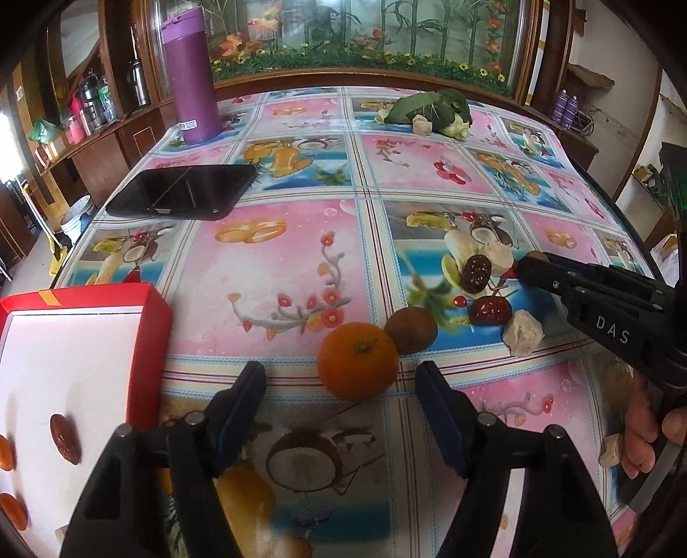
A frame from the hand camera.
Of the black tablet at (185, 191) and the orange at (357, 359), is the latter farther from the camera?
no
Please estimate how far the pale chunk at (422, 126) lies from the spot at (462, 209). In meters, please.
Approximately 0.174 m.
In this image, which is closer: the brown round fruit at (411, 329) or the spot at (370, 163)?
Closer: the brown round fruit at (411, 329)
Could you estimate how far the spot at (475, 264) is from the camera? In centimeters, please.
Around 15.0 cm.
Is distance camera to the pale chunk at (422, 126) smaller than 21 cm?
no
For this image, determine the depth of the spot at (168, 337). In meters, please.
The spot at (168, 337) sits about 0.133 m away.
